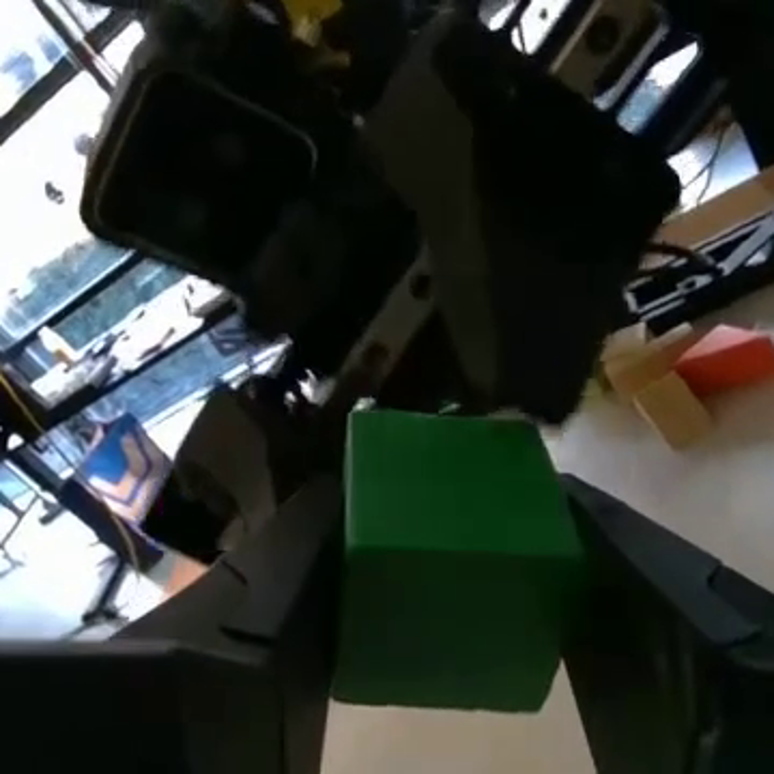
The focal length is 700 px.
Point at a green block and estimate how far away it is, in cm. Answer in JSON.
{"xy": [465, 547], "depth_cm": 8.0}
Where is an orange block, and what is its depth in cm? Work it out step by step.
Pixel: (732, 357)
Edges: (718, 325), (735, 388)
Size in pixels = √((735 − 718)² + (388 − 325)²) = 65 px
Real size ≈ 4.1 cm
Distance from the camera = focal length × real size / size in pixels = 700 × 4.1 / 65 = 44.2 cm
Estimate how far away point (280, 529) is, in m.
0.085
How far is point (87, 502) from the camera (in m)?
2.751
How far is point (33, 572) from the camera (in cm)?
351.5
